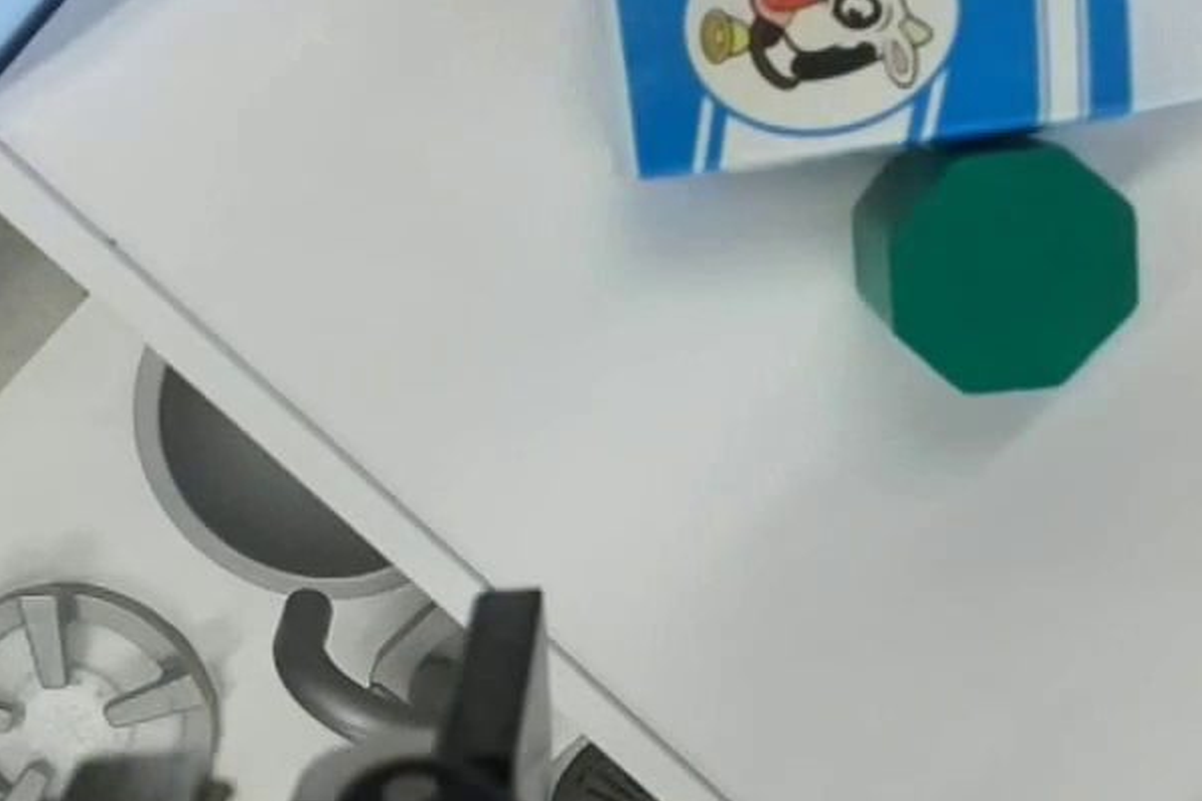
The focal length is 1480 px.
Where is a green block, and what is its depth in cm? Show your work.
Location: (987, 224)
Edges: (988, 144), (1007, 390)
Size in the image = √((1007 - 988)² + (390 - 144)²) = 247 px
Real size ≈ 3.8 cm
Depth = focal length × real size / size in the image = 1480 × 3.8 / 247 = 22.8 cm
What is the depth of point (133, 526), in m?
0.658
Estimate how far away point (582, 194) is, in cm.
26.1
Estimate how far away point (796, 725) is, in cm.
29.4
